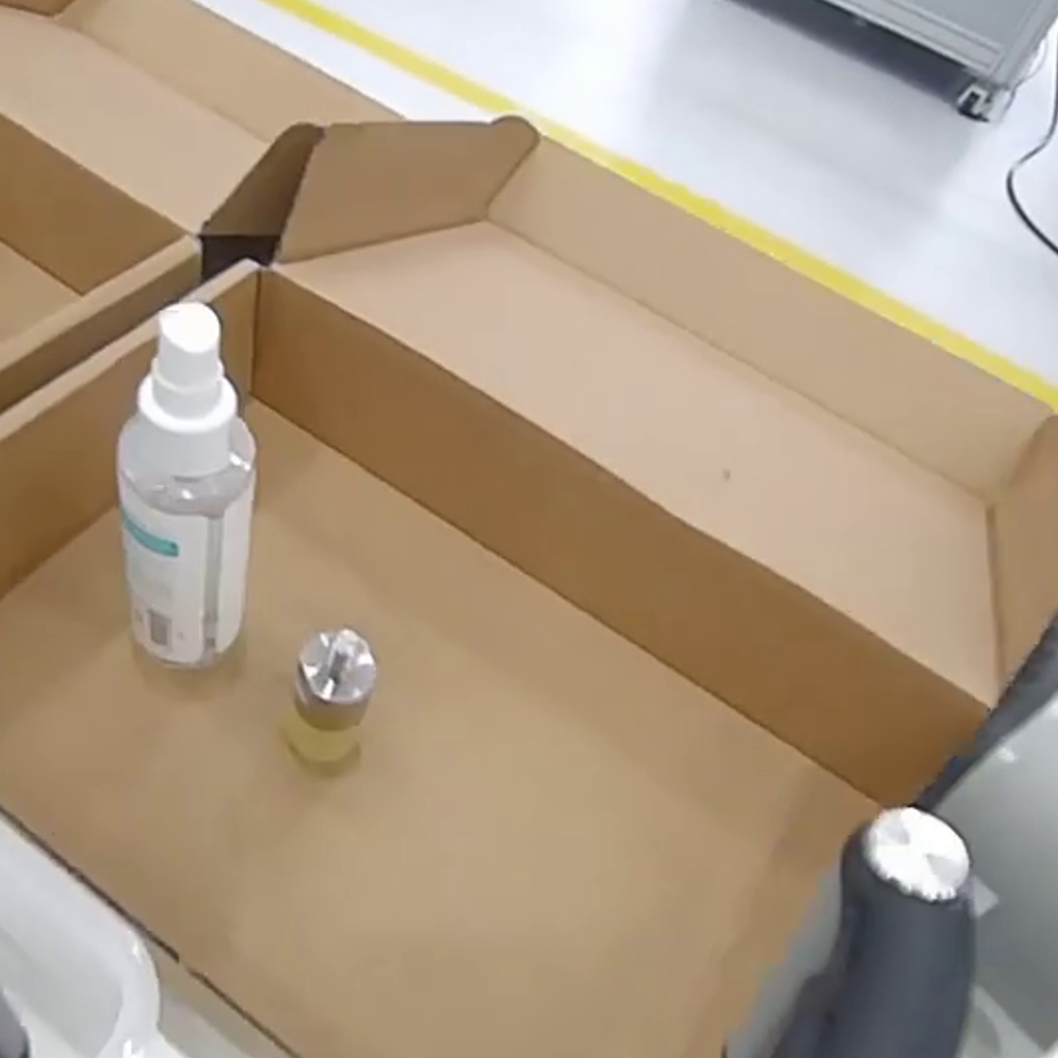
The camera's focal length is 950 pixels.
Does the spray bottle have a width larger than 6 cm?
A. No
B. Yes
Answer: A
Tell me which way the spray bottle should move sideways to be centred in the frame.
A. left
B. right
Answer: B
